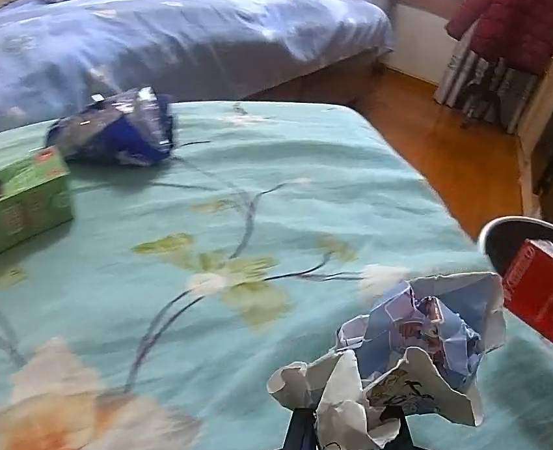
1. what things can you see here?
green box, crumpled blue wrapper, crumpled paper, red box, bin, bed, red jacket
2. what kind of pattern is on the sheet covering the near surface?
it has a floral pattern with big flowers, leaves and thin dark branches.
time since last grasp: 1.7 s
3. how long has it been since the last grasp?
it's been 1.7 s since the last grasp.
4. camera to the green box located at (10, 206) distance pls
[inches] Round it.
8
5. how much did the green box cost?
i can't tell its price from the photo.
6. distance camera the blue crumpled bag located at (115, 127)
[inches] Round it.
11
